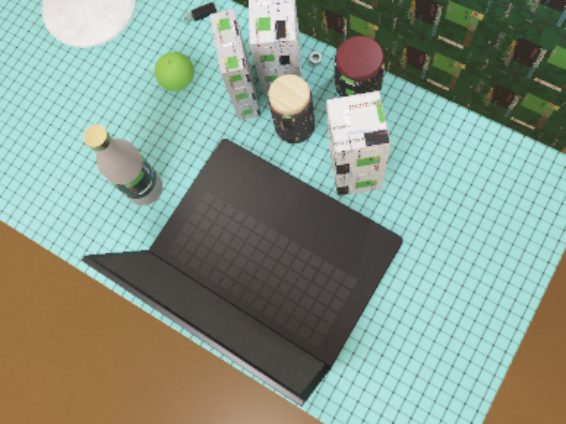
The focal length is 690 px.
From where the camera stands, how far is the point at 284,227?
104.3 cm

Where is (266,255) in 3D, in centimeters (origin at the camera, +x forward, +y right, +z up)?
(103.4, -2.4, -6.3)

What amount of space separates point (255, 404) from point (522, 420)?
680mm

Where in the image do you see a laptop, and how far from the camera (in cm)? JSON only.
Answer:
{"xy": [261, 269], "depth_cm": 102.8}

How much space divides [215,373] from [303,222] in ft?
3.244

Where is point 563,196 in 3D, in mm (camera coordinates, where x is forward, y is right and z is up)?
(1032, 408, 23)

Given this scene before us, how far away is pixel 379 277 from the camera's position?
1013mm

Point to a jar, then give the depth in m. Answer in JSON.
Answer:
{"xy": [291, 108], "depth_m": 0.962}

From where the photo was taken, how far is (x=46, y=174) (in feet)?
3.638

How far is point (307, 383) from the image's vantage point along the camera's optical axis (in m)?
0.859

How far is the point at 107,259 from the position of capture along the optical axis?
89.4cm

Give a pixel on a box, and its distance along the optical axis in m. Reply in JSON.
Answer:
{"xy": [274, 29], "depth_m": 0.955}

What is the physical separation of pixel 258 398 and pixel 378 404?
95.4cm

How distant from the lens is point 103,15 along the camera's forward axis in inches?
45.48

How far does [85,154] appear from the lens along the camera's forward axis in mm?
1112

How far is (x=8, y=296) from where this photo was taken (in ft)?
6.603

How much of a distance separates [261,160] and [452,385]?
422 mm
